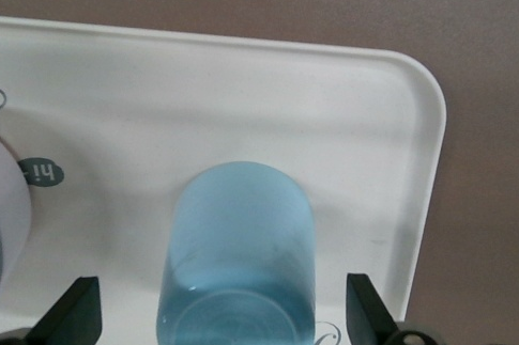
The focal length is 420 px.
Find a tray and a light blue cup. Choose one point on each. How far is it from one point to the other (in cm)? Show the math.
Tray: pixel (111, 115), depth ~ 20.6 cm
Light blue cup: pixel (238, 295), depth ~ 13.0 cm
Gap in the image plane ~ 8.8 cm
Depth gap = 20.6 - 13.0 = 7.6 cm
Distance = sqrt(gap in the image plane**2 + depth gap**2) = sqrt(8.8**2 + 7.6**2) = 11.6 cm
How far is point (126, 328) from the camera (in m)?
0.235
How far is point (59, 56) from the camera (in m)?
0.199
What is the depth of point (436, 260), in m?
0.229
